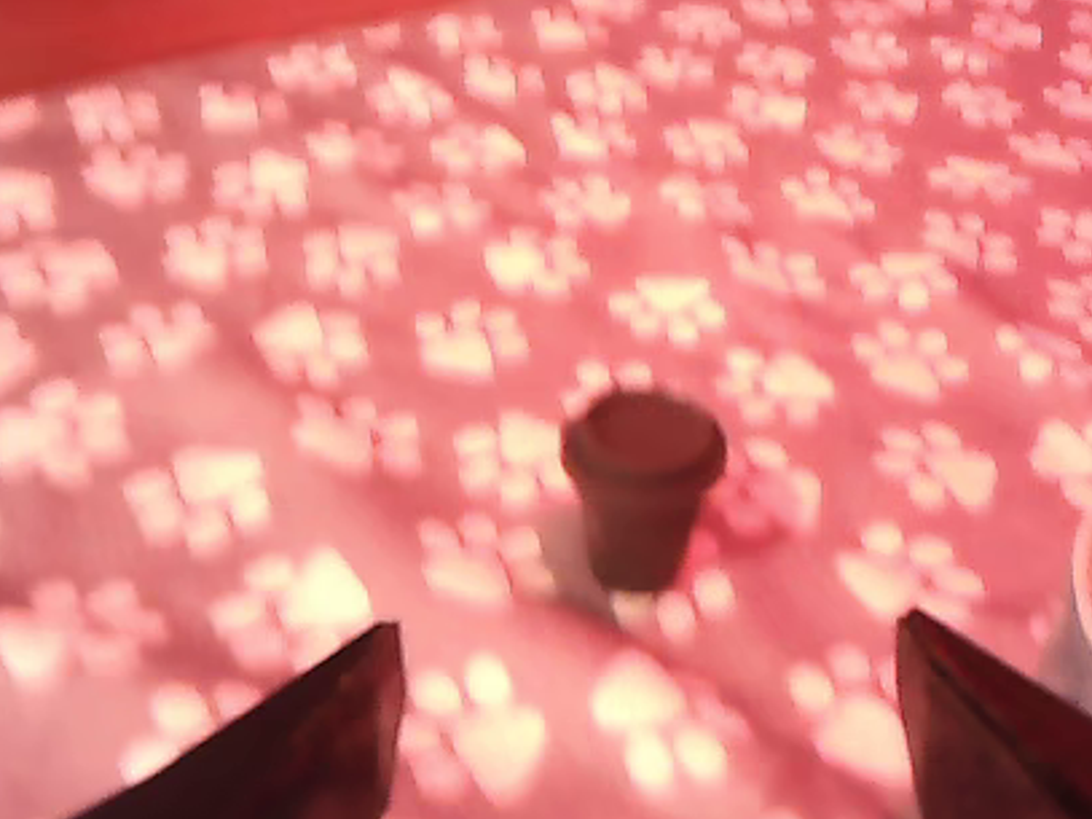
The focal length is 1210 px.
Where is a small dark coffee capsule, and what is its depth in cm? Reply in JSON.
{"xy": [642, 492], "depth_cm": 24.8}
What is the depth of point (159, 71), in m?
0.481
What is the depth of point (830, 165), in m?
0.446
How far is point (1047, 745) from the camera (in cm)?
9.5
